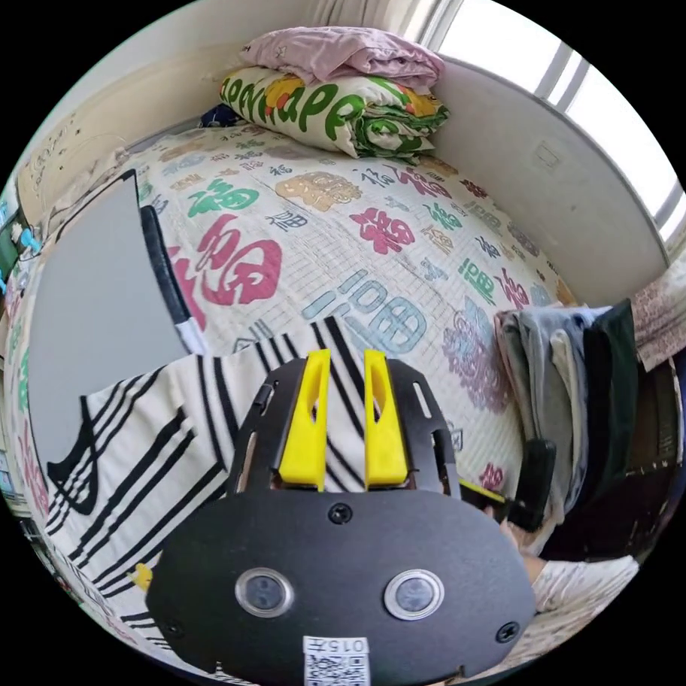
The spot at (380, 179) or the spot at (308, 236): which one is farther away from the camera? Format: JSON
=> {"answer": "spot at (380, 179)"}
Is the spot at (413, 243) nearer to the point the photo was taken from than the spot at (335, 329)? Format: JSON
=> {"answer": false}
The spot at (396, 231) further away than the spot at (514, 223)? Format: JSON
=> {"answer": false}
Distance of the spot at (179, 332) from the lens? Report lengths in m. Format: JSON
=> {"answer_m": 0.255}
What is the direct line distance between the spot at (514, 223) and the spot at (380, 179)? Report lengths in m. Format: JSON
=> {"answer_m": 0.735}
